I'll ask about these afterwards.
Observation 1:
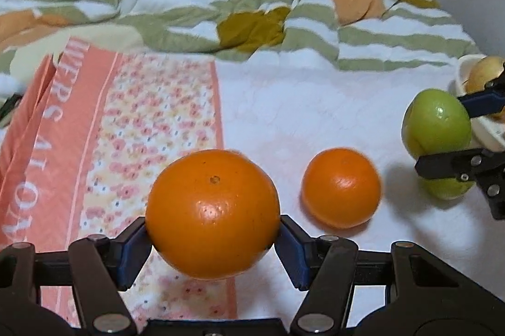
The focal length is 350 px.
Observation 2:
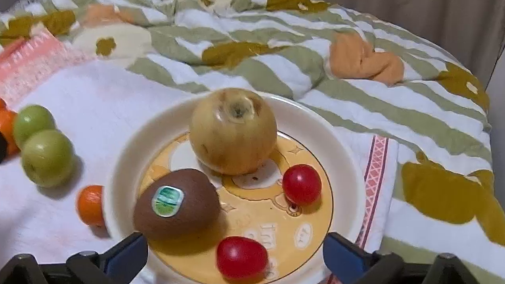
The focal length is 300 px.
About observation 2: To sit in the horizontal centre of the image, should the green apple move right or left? right
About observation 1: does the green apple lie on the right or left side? right
